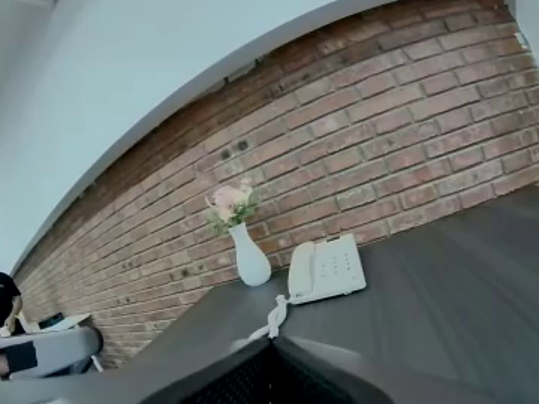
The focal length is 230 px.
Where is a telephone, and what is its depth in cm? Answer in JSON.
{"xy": [325, 268], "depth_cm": 53.6}
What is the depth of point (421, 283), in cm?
38.1
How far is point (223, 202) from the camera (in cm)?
66.5
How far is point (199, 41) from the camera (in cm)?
57.0
